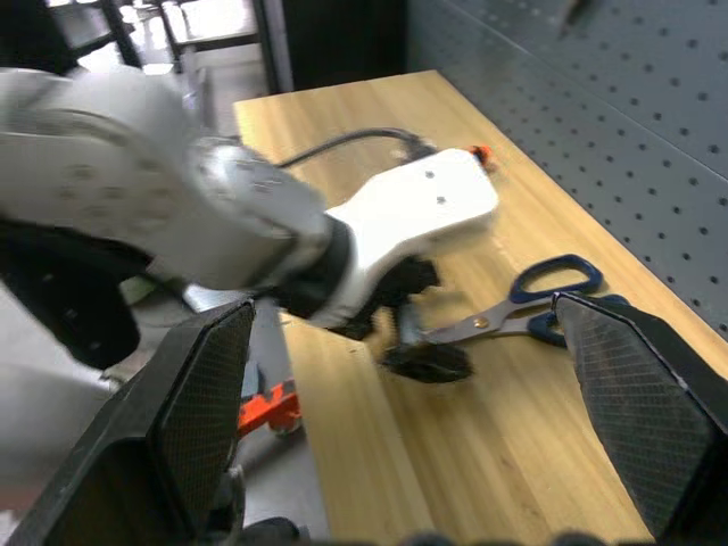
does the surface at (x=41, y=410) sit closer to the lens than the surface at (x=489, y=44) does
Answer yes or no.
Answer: yes
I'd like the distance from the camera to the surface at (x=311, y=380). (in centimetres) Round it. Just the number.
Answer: 31
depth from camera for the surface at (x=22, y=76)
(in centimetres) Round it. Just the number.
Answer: 14
